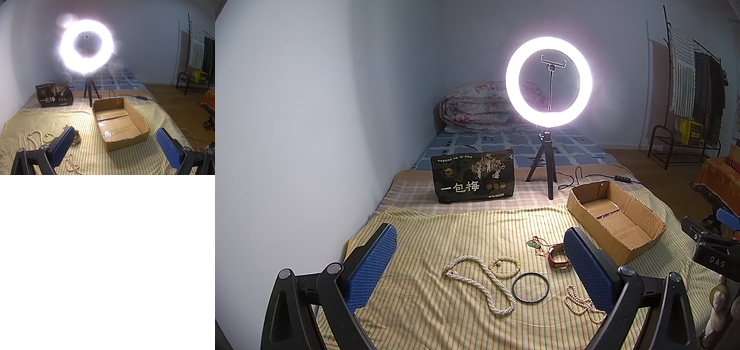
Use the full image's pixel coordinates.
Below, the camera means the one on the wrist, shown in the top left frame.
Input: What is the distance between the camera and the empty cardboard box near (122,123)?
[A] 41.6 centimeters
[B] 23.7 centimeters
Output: A
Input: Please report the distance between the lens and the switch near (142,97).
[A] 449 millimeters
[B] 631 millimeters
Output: B
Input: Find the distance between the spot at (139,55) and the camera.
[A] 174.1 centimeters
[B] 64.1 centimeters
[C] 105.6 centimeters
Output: A
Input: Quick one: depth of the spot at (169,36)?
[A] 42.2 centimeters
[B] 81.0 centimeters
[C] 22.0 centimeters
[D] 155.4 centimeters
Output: D
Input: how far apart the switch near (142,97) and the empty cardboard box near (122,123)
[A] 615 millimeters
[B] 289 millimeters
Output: B
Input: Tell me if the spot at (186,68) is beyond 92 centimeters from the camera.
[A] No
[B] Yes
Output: B
